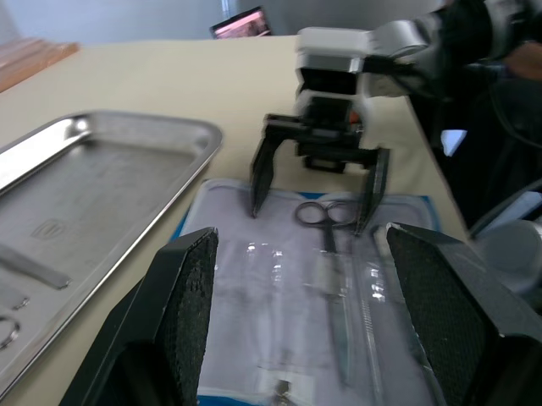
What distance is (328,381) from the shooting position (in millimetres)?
145

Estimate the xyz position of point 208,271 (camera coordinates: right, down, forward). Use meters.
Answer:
(-0.017, 0.019, 0.088)

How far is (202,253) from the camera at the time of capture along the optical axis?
0.08 m

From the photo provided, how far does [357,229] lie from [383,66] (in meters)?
0.11

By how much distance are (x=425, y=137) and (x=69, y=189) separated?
0.33 metres

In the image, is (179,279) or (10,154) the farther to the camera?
(10,154)

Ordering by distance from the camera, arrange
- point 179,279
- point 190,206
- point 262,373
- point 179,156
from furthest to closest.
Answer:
1. point 179,156
2. point 190,206
3. point 262,373
4. point 179,279

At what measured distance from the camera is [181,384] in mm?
62

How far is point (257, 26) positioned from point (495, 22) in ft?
2.91

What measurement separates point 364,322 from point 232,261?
0.08 metres

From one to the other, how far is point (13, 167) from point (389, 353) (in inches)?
13.38

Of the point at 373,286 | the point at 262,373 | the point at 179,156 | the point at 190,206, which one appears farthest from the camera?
the point at 179,156

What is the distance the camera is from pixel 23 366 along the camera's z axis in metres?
0.16

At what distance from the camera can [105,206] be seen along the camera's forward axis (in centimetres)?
26.8

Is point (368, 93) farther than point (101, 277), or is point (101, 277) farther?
point (368, 93)

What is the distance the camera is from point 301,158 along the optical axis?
0.986 feet

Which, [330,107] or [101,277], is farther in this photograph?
[330,107]

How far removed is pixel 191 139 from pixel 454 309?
29.3cm

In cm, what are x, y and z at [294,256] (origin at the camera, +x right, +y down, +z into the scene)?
(1.4, 3.5, 20.4)

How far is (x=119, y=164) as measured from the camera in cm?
31.8

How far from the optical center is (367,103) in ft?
0.87

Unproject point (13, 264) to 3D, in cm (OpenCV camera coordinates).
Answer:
(-17.7, 4.4, 22.5)

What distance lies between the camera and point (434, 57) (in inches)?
11.43
